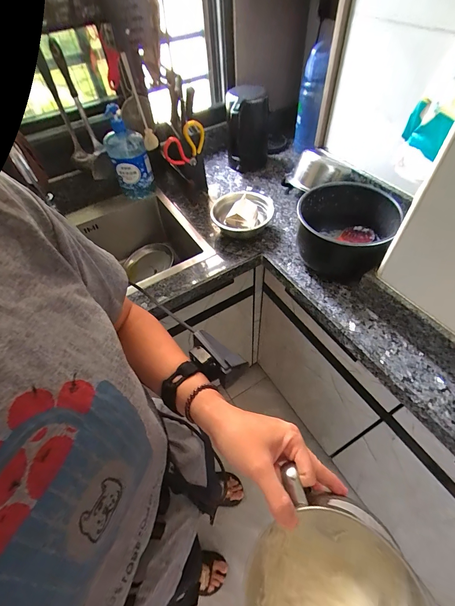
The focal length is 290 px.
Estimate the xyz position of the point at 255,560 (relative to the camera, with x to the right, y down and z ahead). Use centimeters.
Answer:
(2.8, 25.4, 28.6)

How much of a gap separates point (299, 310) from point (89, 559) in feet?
2.15

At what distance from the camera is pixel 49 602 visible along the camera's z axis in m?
0.17

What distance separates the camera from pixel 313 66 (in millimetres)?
911

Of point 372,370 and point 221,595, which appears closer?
point 372,370

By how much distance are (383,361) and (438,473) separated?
0.27m

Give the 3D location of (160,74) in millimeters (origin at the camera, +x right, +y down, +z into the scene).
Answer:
(-171, -584, 743)

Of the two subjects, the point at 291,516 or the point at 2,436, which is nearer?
the point at 2,436

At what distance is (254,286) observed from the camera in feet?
2.96

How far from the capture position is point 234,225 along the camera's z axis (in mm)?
793

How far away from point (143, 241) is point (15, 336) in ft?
3.15

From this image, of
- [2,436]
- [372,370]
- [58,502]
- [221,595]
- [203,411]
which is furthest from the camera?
[221,595]

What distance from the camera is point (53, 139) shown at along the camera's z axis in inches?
32.92

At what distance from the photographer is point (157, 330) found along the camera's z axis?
381mm

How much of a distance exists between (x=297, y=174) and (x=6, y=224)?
835 millimetres

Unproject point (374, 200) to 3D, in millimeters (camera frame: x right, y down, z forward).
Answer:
(368, -257, 727)

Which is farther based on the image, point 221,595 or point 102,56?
point 221,595

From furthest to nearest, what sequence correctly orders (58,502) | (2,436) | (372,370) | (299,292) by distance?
(299,292)
(372,370)
(58,502)
(2,436)

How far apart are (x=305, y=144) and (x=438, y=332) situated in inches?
31.97

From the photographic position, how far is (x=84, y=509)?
7.47 inches

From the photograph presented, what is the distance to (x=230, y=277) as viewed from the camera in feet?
2.54

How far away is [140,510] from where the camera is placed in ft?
0.86

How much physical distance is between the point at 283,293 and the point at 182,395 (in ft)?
1.80
